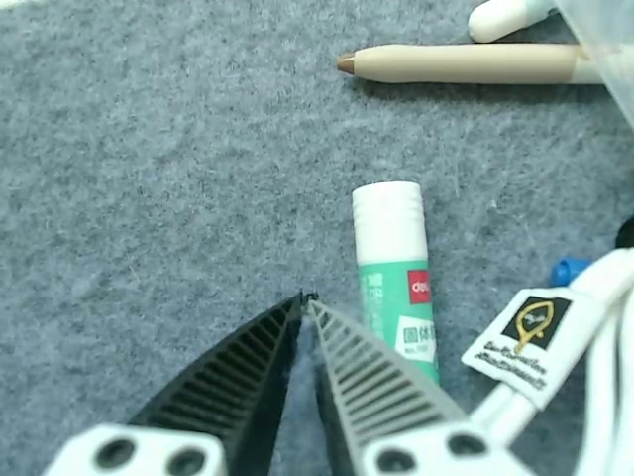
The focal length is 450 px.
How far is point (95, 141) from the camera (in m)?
0.157
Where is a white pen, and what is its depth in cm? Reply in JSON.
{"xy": [505, 18], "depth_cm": 13.0}
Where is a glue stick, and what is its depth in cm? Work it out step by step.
Position in the image: (391, 269)
Edges: (359, 287), (429, 280)
Apparent span = √((429 - 359)² + (287 - 280)²) = 70 px
Physical span ≈ 1.9 cm
Depth = focal length · physical span / apparent span = 450 · 1.9 / 70 = 12.2 cm
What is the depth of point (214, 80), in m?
0.152
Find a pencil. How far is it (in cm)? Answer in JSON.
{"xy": [466, 64], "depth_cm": 13.0}
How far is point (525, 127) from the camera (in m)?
0.133
